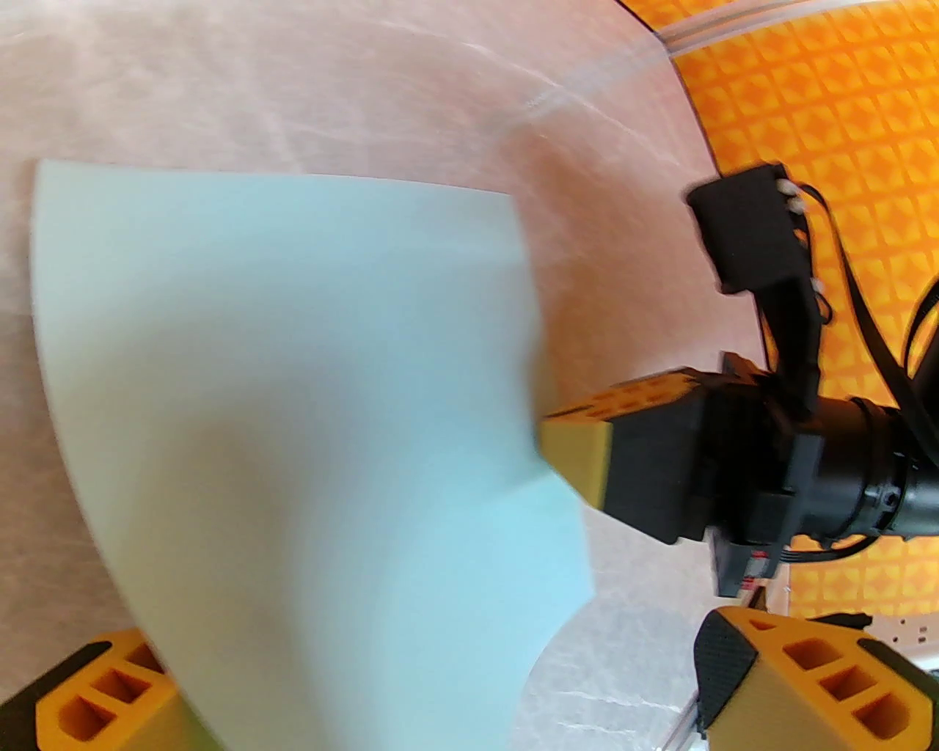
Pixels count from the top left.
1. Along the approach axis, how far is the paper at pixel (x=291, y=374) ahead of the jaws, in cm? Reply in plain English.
The paper: 6.4 centimetres.
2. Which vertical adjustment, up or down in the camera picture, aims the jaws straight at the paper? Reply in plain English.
Up, toward the paper.
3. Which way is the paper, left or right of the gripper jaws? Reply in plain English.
Left for the paper.
